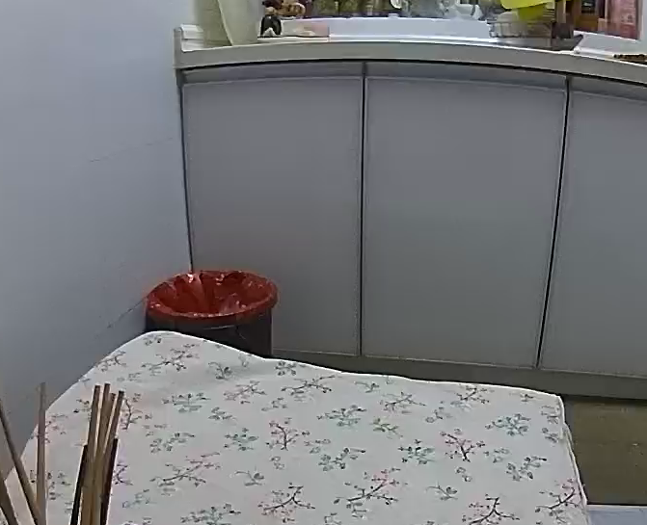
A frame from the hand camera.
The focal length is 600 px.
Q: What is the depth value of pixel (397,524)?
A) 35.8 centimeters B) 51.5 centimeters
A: B)
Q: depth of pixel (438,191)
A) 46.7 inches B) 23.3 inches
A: A)
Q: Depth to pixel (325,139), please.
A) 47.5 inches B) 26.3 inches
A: A)
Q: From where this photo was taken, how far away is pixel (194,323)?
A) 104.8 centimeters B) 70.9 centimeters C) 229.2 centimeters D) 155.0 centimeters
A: A)
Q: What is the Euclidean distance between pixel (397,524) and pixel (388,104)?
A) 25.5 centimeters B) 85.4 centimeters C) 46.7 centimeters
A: B)
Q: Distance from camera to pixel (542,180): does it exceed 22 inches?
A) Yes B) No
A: A)
